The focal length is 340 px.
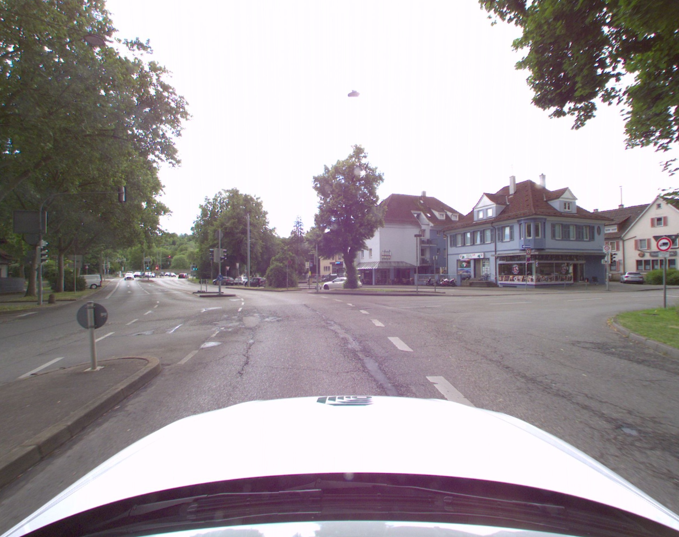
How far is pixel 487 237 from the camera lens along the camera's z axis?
39.2 metres

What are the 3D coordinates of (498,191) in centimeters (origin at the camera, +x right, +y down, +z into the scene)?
(2042, -982, 4334)

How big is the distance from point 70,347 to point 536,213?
35.9 meters

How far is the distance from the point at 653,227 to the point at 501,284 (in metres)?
23.3

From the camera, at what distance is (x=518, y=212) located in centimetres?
3541

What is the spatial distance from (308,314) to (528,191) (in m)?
35.2

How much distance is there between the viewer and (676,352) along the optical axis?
627 cm

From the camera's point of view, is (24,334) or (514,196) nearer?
(24,334)

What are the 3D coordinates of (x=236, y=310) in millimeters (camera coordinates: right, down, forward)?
(-4519, 1802, 14826)

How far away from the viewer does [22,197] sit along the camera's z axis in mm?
27465

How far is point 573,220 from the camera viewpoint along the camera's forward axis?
35.2m

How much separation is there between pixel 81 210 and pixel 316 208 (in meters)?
22.3

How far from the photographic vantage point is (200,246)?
78.7 meters

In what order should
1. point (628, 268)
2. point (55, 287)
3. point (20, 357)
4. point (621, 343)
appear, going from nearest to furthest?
point (20, 357) → point (621, 343) → point (55, 287) → point (628, 268)

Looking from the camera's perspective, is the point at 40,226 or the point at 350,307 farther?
the point at 40,226

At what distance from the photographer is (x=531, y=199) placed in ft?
118

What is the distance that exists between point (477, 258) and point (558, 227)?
349 inches

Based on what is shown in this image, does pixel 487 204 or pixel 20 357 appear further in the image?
pixel 487 204

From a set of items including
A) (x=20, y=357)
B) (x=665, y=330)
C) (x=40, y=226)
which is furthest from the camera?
(x=40, y=226)

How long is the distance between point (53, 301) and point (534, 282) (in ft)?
128

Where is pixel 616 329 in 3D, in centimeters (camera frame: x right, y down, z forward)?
(771, 167, 936)

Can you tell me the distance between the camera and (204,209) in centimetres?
7599

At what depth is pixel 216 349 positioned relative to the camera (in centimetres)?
712
